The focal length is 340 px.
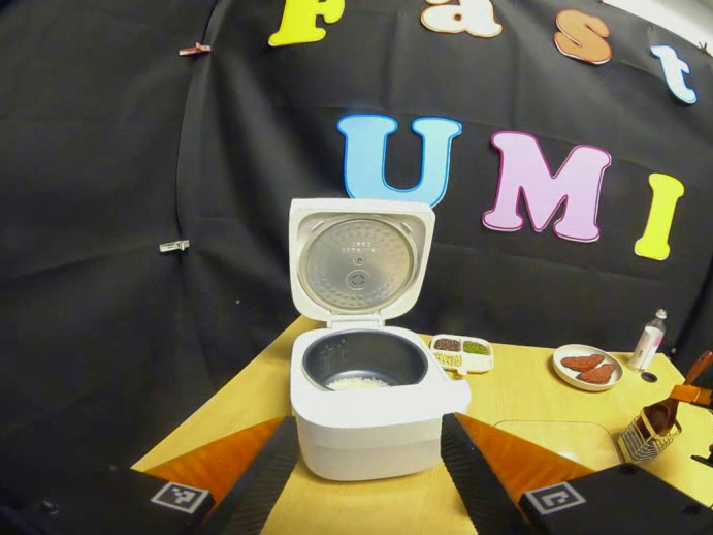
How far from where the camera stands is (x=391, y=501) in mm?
357

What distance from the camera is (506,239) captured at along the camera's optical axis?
0.823 m

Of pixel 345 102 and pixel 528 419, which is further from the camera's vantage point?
pixel 345 102

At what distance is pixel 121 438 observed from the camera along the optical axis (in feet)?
2.229

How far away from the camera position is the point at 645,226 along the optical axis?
69.4 cm

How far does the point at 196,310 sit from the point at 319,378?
668 mm

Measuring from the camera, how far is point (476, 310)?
89.3cm

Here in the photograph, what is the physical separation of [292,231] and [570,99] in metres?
0.833

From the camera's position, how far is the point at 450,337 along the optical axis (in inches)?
33.59

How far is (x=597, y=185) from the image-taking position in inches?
27.94

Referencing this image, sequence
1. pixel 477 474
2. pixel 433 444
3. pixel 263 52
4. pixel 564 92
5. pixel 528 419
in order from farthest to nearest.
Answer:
pixel 263 52
pixel 564 92
pixel 528 419
pixel 433 444
pixel 477 474

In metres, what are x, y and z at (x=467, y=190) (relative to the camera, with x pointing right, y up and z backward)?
(0.293, 0.231, -0.814)

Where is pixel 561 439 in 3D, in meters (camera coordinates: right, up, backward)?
(0.382, -0.366, -0.448)

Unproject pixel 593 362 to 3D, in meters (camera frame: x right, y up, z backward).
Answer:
(0.624, -0.283, -0.671)

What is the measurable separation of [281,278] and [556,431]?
2.886 feet

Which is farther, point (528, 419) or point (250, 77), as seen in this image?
point (250, 77)

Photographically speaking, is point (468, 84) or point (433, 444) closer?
point (433, 444)

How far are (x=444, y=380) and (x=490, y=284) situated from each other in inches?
19.41

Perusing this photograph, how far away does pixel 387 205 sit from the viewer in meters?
0.504

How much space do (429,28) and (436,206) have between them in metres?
0.605

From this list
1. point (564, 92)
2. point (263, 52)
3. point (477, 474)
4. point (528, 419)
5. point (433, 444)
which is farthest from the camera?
point (263, 52)

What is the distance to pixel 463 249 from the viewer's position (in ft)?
2.816

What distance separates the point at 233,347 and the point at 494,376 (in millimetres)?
861
